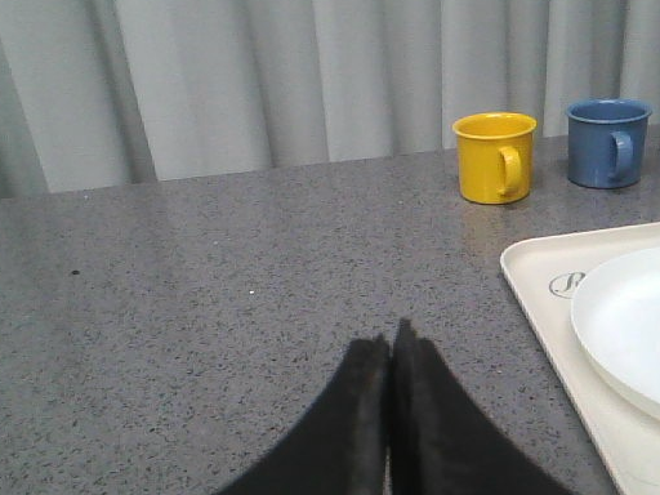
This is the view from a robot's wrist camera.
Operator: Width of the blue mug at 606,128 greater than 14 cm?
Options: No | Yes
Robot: No
